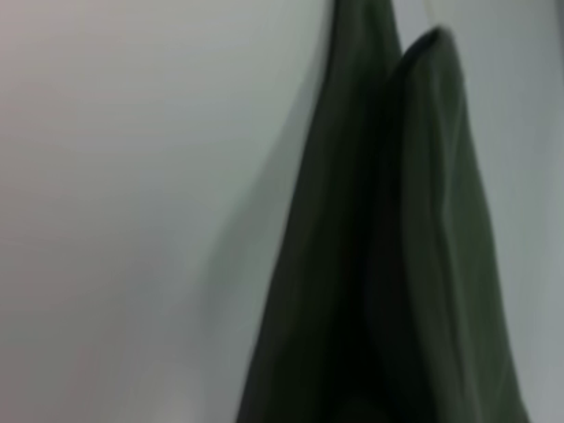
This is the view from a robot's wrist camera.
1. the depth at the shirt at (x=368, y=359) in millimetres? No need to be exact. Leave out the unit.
235
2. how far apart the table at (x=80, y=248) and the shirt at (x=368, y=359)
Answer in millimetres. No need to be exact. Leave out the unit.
118
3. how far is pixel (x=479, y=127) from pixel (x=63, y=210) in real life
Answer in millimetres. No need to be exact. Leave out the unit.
363
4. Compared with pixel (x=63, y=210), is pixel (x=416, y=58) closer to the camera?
no
